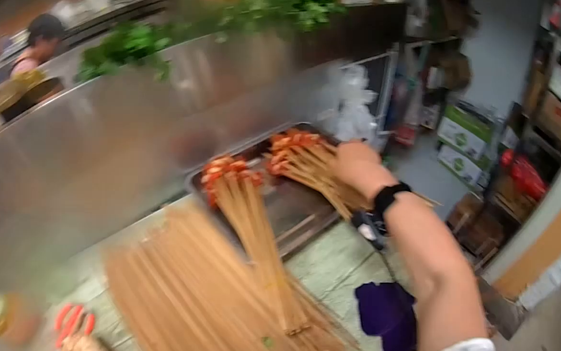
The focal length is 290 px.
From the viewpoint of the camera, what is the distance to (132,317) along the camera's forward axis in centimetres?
44.0

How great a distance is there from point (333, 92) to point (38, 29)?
1435mm

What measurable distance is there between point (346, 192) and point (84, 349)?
0.592m

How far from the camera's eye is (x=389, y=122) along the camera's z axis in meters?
1.407

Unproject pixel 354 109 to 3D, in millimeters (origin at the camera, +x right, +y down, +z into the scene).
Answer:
(236, -206, 888)

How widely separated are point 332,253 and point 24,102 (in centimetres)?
69.5

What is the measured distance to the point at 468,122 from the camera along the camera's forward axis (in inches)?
70.96

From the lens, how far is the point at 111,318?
0.433 metres

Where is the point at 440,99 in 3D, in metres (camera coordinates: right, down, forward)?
(1.314, -0.614, 2.055)

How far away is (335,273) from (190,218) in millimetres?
311

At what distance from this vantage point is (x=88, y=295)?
18.06 inches

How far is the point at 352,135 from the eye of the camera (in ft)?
3.065

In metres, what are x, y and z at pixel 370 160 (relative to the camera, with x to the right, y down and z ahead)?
(0.148, -0.026, 0.465)

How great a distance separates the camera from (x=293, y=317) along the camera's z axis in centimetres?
38.4

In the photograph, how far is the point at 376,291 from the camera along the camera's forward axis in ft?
1.537

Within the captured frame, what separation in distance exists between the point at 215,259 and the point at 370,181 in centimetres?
30.8

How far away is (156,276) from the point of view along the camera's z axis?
499 mm
